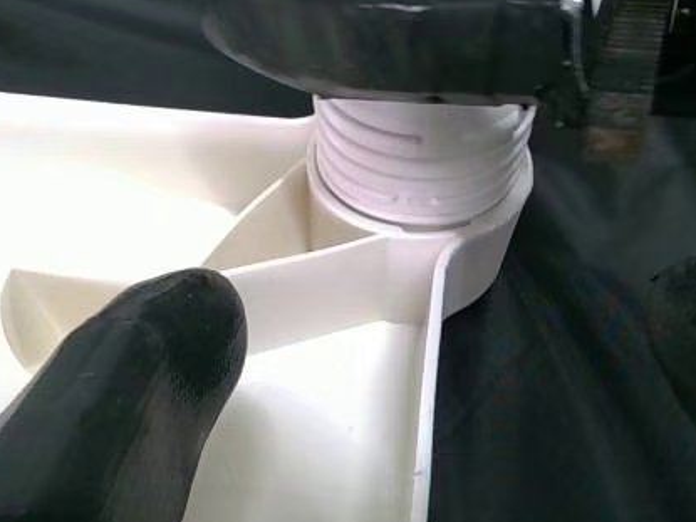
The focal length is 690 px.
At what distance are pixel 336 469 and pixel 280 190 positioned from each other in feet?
0.25

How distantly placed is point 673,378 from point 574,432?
0.11m

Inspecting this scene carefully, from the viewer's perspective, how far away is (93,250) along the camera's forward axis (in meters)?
0.21

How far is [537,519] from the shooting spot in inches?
7.05

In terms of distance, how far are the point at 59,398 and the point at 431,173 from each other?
11.6cm

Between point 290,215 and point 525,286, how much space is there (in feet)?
0.29

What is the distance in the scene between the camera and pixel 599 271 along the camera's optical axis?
239mm

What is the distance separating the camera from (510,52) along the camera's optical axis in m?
0.09

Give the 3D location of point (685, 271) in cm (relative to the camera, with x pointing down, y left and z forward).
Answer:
(0.1, -4.7, 9.3)

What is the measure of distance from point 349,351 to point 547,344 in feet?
0.23

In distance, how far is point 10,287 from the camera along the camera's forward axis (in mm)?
145

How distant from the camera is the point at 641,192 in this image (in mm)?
264

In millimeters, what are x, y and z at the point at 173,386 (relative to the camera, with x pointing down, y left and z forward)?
(14, 19, 77)

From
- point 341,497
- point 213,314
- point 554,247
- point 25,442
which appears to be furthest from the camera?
point 554,247

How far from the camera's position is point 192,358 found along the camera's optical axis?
0.08m

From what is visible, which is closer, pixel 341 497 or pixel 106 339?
pixel 106 339

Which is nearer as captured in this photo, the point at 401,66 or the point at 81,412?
the point at 81,412

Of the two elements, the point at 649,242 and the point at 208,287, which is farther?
the point at 649,242

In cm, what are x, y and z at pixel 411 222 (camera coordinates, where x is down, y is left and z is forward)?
(-1.0, -1.7, 17.4)

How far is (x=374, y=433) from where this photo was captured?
6.89 inches

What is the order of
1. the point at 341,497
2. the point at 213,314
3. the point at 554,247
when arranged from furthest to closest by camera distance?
1. the point at 554,247
2. the point at 341,497
3. the point at 213,314

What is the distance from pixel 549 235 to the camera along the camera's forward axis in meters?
0.25

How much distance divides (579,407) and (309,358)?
8.3cm
